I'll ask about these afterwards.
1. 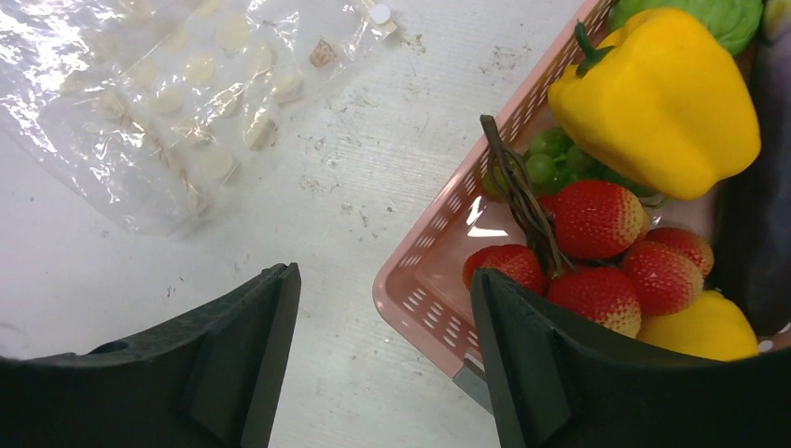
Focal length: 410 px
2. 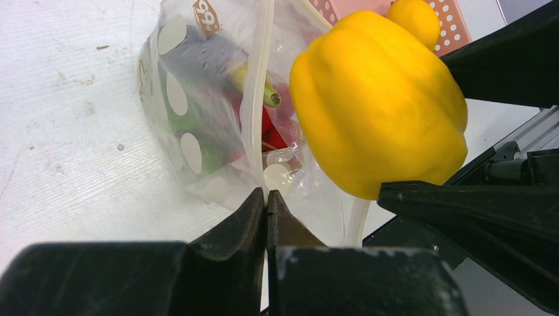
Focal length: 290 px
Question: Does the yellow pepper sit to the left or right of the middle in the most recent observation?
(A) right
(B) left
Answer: (A)

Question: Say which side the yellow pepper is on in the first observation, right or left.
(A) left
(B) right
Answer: (B)

